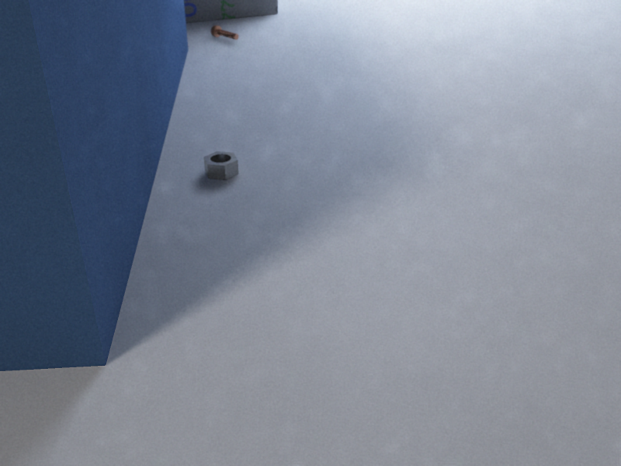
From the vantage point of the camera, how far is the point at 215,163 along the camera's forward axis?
272 mm

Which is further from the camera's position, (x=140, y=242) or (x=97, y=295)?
(x=140, y=242)

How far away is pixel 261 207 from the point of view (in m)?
0.255

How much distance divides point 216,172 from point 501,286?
0.124 m

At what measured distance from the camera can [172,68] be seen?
35.0 cm

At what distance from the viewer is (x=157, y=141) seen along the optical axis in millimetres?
287

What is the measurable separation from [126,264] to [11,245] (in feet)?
0.181

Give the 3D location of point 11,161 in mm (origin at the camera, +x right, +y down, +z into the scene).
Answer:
(-66, -16, 148)

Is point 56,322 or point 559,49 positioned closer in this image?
point 56,322

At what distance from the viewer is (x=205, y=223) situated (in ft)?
0.803

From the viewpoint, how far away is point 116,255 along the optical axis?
0.653 ft

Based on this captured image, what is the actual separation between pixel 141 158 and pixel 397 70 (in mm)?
203

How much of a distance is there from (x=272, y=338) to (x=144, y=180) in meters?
0.095

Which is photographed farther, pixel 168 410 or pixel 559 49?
pixel 559 49

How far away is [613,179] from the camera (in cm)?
27.5

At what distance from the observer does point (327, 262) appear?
0.732 feet

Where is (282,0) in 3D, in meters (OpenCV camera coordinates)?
(-0.023, -0.196, 0.559)

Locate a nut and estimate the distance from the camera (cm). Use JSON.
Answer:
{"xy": [221, 165], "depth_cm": 27.1}
